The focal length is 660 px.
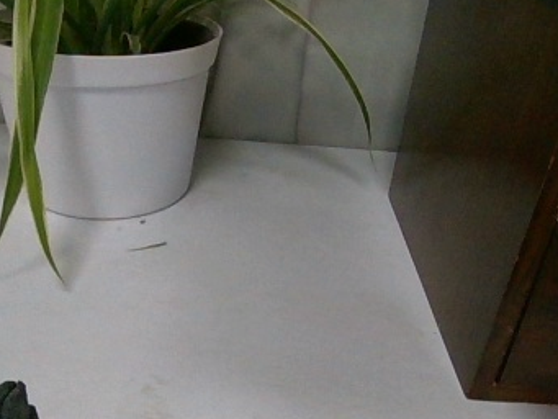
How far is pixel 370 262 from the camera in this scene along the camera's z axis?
1.618 ft

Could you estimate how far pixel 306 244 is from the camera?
1.665 ft

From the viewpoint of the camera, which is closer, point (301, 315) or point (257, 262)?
point (301, 315)

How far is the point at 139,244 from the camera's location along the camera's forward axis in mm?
484

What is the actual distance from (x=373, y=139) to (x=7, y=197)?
1.274 feet

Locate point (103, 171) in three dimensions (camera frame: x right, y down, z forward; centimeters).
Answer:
(-13.0, -2.8, 48.3)

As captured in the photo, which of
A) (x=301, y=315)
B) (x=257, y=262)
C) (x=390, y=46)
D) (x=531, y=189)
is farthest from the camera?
(x=390, y=46)

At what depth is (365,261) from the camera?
0.495 meters

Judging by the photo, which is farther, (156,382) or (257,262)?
(257,262)

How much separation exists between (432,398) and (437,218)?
0.436 ft

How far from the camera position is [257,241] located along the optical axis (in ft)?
1.658

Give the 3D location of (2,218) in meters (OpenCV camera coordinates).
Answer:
(-0.169, 0.005, 0.390)

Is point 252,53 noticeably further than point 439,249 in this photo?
Yes

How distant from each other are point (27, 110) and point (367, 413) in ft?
0.834

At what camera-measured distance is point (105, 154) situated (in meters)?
0.475

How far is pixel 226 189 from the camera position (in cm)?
58.3

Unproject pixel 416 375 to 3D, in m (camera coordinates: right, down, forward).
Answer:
(0.080, 0.097, 0.378)

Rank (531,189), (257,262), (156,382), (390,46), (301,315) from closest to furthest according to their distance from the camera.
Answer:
(531,189), (156,382), (301,315), (257,262), (390,46)

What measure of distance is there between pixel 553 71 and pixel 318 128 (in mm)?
368

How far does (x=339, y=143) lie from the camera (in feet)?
2.214

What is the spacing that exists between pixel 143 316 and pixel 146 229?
113 mm

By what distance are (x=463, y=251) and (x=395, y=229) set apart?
0.152 meters

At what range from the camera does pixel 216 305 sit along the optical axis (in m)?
0.425
